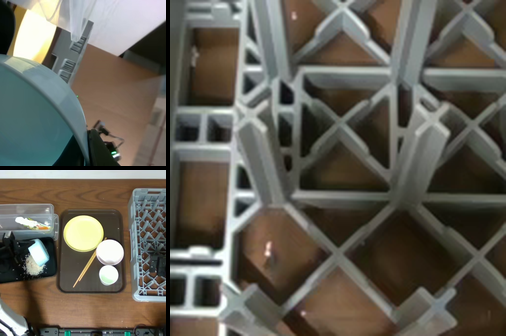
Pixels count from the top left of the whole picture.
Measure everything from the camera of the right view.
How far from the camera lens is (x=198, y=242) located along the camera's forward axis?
26.3 centimetres

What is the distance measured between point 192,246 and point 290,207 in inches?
1.63

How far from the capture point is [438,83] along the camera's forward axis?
276 millimetres

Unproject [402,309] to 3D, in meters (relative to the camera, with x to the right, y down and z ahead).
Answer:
(0.025, 0.055, 0.244)

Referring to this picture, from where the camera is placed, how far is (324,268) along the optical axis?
0.249 meters

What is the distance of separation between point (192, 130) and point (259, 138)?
92mm

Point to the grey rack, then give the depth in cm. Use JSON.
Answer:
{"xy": [357, 232], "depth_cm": 25.1}

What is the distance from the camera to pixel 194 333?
249mm

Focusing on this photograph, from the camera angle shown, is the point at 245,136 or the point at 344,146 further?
the point at 344,146

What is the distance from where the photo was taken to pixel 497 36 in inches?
11.39

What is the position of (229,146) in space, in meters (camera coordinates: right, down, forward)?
(-0.044, -0.009, 0.262)

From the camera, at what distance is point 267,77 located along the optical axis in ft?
0.886

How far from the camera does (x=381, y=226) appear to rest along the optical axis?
0.266 meters

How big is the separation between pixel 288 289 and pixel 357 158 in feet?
0.202

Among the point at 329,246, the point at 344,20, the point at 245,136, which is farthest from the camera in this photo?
the point at 344,20

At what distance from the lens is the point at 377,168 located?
0.261 metres

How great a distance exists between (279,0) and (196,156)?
8.5 cm
